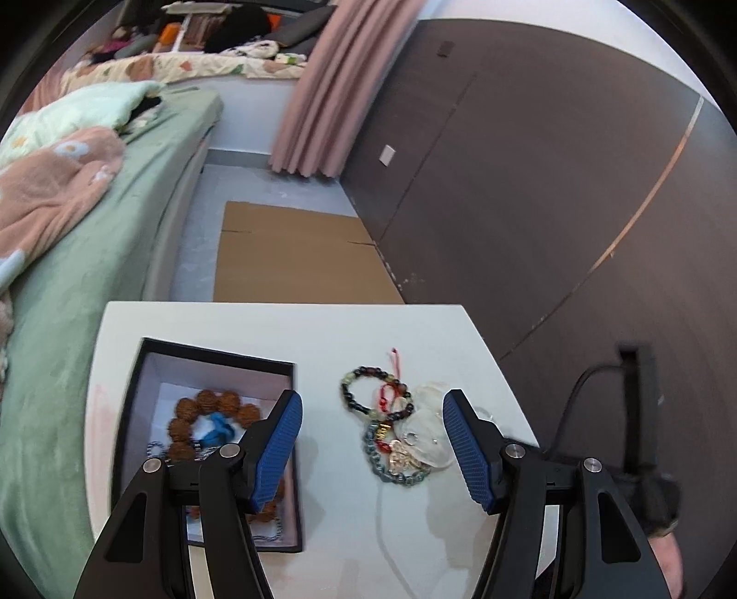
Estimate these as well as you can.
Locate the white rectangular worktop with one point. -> column 414, row 332
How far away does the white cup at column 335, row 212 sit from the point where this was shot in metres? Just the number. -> not visible
